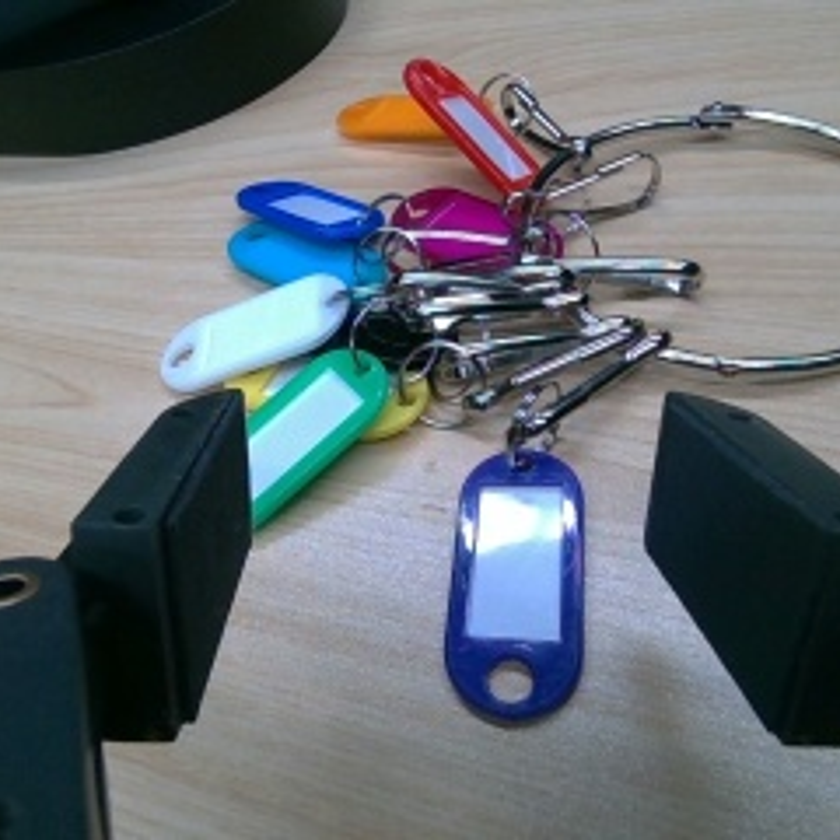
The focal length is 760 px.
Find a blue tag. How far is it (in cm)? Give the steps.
Position in the image: (516, 621)
Edges: (514, 453), (514, 722)
Apparent span = 722 - 453 = 269 px
Actual span ~ 4.6 cm
Depth = focal length * actual span / apparent span = 760 * 4.6 / 269 = 13.0 cm
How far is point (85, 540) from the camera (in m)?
0.069
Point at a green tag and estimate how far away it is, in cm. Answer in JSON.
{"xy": [309, 425], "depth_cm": 14.6}
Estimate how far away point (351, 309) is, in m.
0.162
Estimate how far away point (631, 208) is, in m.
0.178
